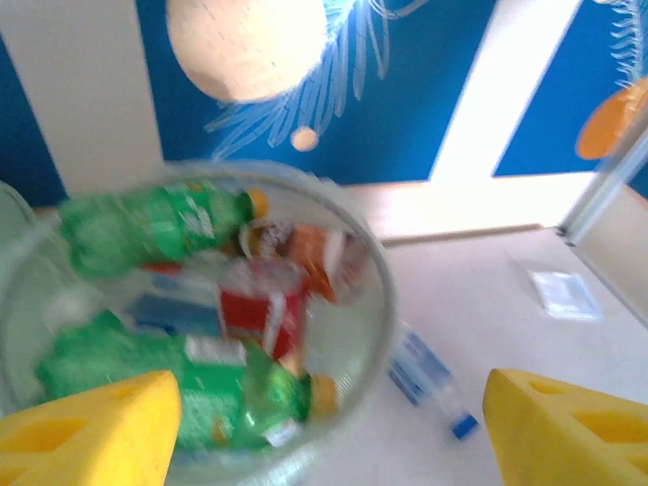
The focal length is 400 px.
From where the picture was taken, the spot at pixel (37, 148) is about 0.46 meters away.
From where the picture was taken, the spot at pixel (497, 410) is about 0.09 meters away.
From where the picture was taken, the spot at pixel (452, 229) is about 0.79 meters away.
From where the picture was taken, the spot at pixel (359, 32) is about 0.47 meters away.
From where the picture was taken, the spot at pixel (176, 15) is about 0.41 meters away.
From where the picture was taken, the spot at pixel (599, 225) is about 0.82 meters away.
